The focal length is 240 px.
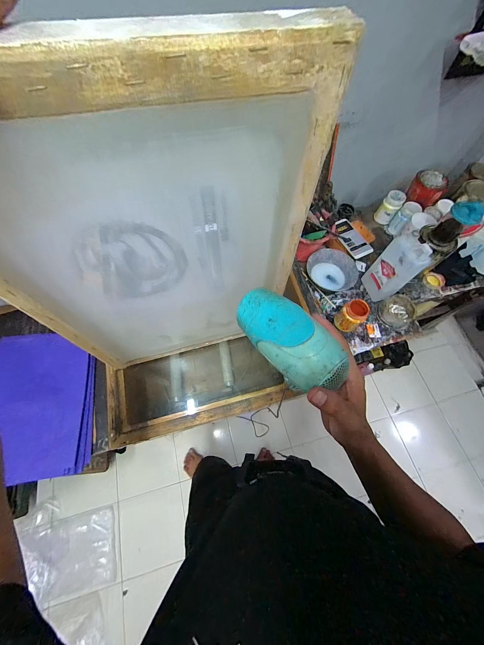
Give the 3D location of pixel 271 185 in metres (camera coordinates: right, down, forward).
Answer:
(0.029, -0.133, 0.233)

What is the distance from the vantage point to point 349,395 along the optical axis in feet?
0.880

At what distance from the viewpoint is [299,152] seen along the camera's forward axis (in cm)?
21.3

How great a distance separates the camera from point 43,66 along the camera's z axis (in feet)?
0.434

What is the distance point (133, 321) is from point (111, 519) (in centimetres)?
130.1

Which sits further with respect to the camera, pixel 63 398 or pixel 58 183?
pixel 63 398

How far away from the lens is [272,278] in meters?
0.375

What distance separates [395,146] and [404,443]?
1.412 m

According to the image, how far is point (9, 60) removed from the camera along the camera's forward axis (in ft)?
0.418

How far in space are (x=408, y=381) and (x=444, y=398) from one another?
0.205 metres

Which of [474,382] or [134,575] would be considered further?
[474,382]

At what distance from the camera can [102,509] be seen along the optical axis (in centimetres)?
115.2

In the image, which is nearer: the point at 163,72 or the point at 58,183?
the point at 163,72

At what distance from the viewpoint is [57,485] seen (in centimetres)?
119.1

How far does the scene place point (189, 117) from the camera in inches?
6.67

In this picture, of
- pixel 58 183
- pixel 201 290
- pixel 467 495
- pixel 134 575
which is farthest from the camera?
pixel 467 495

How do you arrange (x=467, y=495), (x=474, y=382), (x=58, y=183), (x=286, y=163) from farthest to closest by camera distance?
(x=474, y=382)
(x=467, y=495)
(x=286, y=163)
(x=58, y=183)

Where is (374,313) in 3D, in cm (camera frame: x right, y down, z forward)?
(41.6, -2.9, 75.7)

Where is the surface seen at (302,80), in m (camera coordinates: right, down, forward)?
(0.043, -0.170, 0.169)

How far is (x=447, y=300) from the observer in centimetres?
114.7

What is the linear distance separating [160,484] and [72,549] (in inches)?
16.69

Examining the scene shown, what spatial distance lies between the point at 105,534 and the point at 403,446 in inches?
61.58

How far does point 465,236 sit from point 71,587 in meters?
1.968
